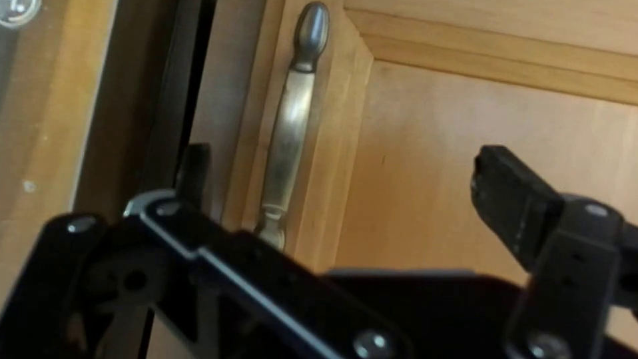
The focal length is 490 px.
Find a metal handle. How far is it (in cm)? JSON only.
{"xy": [314, 20], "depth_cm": 22.1}
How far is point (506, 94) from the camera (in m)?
0.226
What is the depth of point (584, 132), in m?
0.221
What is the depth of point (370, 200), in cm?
22.8
